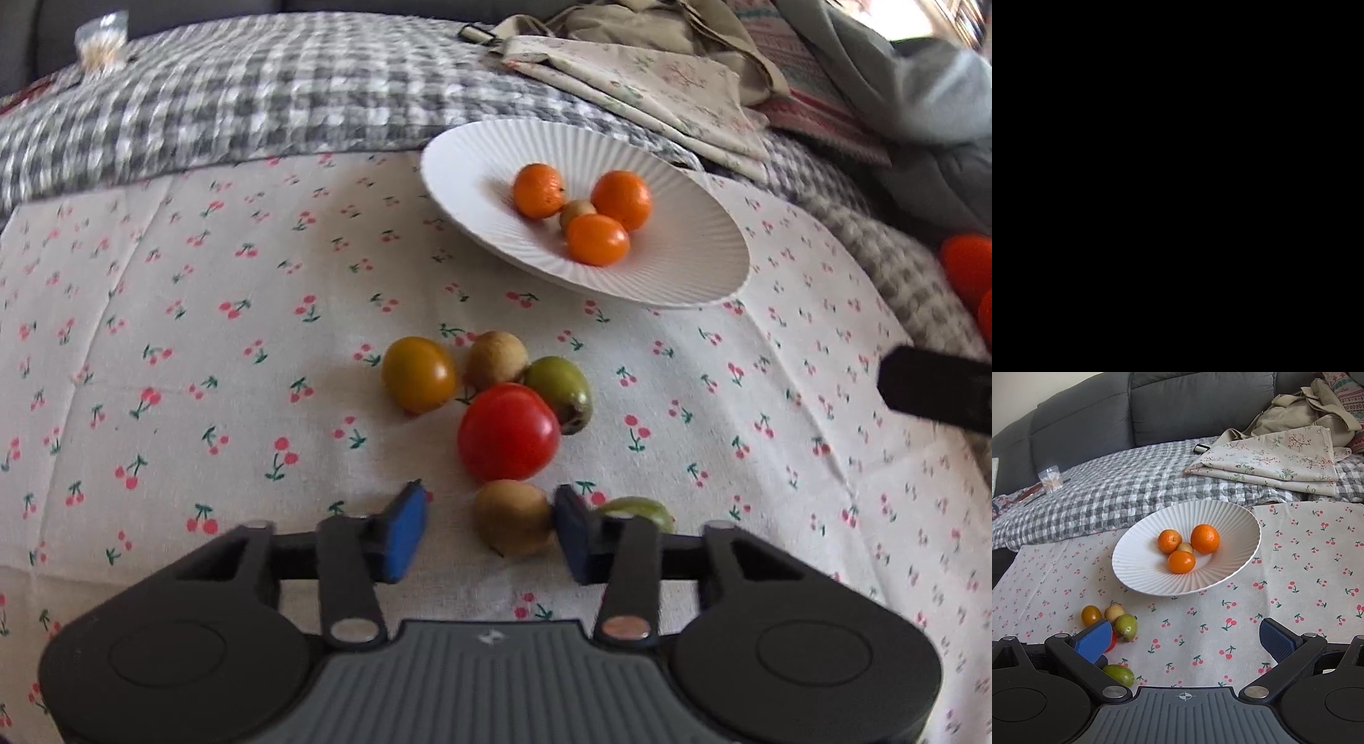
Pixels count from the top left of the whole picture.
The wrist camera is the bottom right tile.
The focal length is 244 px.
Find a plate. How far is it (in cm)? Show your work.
Pixel: (1137, 562)
Edges: (1115, 575), (1257, 521)
Size in the image = √((1257 - 1115)² + (575 - 521)²) = 152 px
True size ≈ 21.2 cm
Distance from the camera = focal length · true size / size in the image = 244 · 21.2 / 152 = 34.0 cm
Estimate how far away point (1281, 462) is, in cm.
46.3
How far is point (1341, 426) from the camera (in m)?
0.415
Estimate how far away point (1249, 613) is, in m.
0.269
